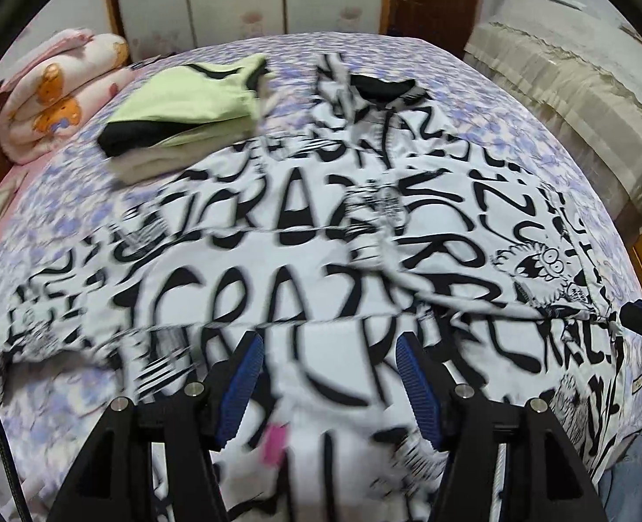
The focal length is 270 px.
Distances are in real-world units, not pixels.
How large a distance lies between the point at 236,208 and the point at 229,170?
0.087m

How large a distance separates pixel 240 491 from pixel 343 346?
0.479 ft

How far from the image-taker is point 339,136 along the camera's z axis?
35.7cm

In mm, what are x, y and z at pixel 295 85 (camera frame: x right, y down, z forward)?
(-61, -401, 524)

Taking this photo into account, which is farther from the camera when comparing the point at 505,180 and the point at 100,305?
the point at 505,180

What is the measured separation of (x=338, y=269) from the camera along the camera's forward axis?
0.257 metres

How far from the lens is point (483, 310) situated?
222 millimetres

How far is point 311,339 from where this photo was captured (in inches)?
8.38

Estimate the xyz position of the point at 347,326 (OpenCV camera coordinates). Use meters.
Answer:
(0.022, 0.055, 0.222)

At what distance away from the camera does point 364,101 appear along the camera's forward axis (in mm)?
327

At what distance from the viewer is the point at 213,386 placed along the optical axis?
0.246 feet

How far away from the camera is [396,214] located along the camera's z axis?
293 millimetres

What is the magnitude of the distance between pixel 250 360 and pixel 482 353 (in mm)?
201

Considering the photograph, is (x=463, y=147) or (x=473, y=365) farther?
(x=463, y=147)

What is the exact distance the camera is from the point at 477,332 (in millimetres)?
223

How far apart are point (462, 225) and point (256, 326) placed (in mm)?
247

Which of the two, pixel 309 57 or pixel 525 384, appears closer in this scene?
pixel 525 384
